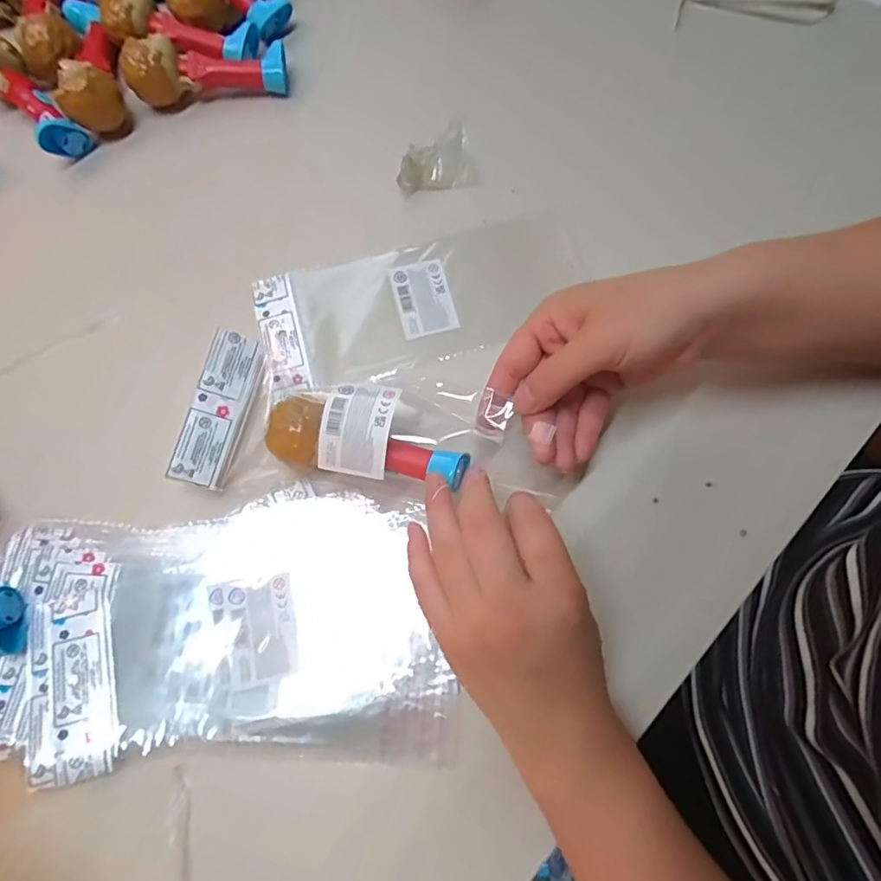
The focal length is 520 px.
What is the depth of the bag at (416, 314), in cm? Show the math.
Endpoints: (263, 339), (575, 263)
Real size ≈ 23.3 cm
Size in the image = √((575 − 263)² + (339 − 263)²) = 321 px
Depth = focal length × real size / size in the image = 520 × 23.3 / 321 = 37.7 cm
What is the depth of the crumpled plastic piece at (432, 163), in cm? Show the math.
Endpoints: (396, 182), (473, 157)
Real size ≈ 6.2 cm
Size in the image = √((473 − 396)² + (182 − 157)²) = 81 px
Depth = focal length × real size / size in the image = 520 × 6.2 / 81 = 39.8 cm
